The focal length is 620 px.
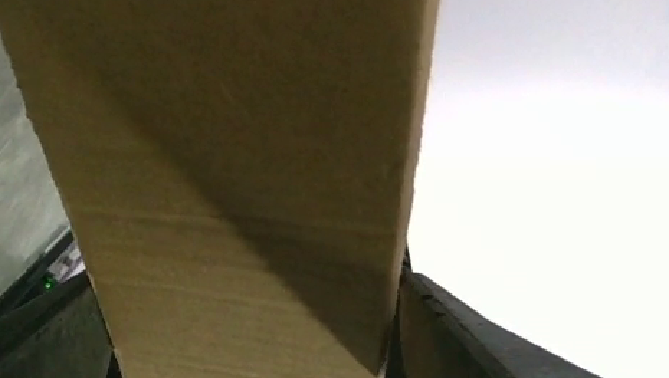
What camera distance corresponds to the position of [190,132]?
0.297 ft

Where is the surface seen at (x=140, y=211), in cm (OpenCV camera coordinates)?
(-3.3, 0.4, 10.3)

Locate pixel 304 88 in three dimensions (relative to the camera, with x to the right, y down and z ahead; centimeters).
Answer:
(-0.4, -1.4, 8.4)

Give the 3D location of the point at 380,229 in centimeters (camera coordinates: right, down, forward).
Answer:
(0.7, 0.7, 10.2)

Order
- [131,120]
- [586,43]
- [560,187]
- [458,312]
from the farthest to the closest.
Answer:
[560,187] → [586,43] → [458,312] → [131,120]

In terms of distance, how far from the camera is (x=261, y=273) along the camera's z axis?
112mm

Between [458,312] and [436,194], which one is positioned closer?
[458,312]

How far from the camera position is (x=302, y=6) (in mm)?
76

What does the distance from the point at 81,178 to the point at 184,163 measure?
0.02 meters

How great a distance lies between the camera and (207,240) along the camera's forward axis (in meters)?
0.11

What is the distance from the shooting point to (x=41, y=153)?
1.182 feet

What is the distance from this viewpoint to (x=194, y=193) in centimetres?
9.9

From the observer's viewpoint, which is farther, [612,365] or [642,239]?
[612,365]

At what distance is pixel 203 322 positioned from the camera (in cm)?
12.4

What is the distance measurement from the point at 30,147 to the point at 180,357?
25.4cm

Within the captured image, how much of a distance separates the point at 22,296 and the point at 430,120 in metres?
0.51

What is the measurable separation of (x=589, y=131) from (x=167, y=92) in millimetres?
777

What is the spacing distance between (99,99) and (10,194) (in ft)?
1.00

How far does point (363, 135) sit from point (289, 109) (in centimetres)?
1.1

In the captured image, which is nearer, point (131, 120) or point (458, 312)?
point (131, 120)

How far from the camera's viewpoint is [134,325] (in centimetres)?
12.7

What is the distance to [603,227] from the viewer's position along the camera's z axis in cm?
83.1

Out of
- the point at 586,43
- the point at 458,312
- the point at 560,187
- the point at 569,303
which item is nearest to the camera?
the point at 458,312
